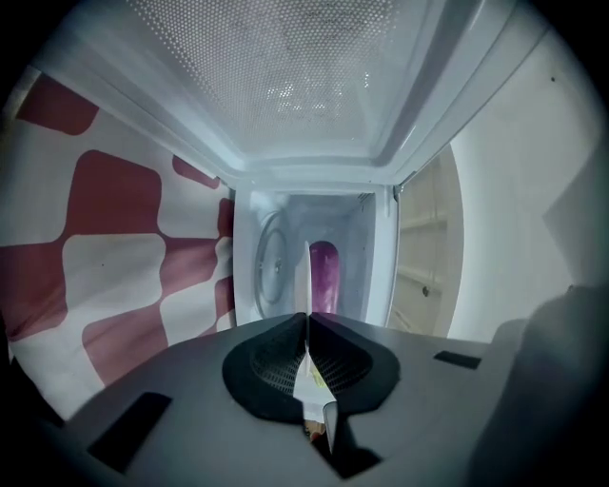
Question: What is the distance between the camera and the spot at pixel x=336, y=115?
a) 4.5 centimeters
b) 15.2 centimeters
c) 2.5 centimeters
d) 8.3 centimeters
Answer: d

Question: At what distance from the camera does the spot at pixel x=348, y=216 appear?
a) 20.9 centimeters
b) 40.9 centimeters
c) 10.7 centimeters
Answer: b

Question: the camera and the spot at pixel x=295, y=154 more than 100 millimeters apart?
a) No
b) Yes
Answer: b

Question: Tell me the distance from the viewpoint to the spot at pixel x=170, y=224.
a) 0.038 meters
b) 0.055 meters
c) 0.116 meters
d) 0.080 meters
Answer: c

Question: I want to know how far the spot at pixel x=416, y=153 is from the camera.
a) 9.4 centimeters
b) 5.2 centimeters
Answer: a

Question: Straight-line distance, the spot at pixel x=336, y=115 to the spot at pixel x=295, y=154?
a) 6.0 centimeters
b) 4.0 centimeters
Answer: a

